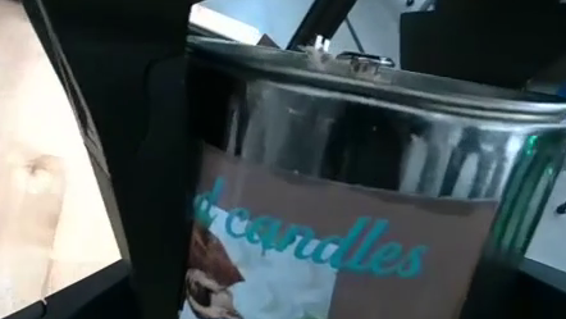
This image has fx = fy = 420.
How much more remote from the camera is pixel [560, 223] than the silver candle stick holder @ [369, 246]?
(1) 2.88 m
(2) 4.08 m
1

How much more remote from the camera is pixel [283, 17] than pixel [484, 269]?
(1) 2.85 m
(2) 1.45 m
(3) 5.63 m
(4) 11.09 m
1

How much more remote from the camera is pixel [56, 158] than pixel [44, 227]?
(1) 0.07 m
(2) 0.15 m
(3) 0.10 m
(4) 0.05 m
4

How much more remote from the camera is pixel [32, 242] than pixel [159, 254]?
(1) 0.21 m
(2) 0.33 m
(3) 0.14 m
1

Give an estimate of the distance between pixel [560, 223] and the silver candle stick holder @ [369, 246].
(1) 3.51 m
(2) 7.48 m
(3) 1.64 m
1

